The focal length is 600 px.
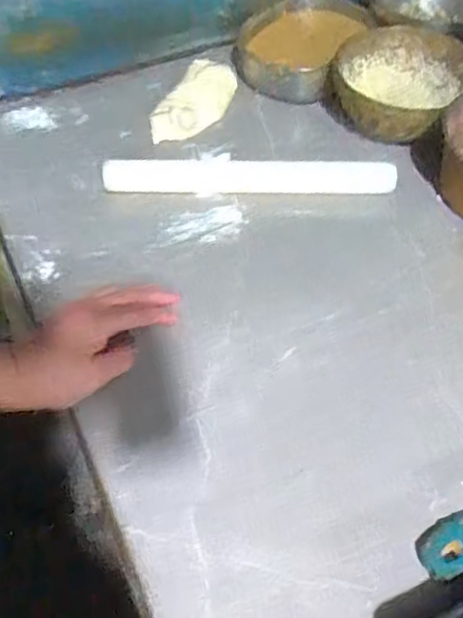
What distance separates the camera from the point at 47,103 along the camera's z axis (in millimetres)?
699

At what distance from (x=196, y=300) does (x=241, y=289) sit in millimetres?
42

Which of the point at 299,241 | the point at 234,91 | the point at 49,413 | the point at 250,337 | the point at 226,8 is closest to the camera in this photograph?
the point at 49,413

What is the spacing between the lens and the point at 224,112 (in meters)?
0.700

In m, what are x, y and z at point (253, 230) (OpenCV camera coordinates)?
(0.022, -0.076, 0.590)

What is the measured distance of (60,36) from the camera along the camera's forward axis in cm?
69.5

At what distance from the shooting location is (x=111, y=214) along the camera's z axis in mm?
599

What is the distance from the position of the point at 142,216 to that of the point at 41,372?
216 millimetres

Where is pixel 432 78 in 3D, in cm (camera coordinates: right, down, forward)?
(22.5, -25.5, 68.1)

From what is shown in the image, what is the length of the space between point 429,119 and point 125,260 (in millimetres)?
328

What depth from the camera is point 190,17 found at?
0.773 metres

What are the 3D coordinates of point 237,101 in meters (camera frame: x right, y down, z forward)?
(0.008, -0.235, 0.702)

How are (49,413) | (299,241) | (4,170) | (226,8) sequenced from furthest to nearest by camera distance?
(226,8)
(4,170)
(299,241)
(49,413)

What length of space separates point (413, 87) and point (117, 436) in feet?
1.668

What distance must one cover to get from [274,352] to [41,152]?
1.142ft

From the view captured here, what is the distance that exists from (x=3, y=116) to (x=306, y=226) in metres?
0.369

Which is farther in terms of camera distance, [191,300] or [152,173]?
[152,173]

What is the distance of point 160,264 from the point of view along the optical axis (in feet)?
1.873

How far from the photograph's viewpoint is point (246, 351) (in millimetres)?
503

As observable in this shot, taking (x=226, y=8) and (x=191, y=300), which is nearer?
(x=191, y=300)

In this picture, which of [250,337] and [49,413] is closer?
[49,413]

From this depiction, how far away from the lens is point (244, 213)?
0.601 meters

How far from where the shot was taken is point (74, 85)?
729 millimetres
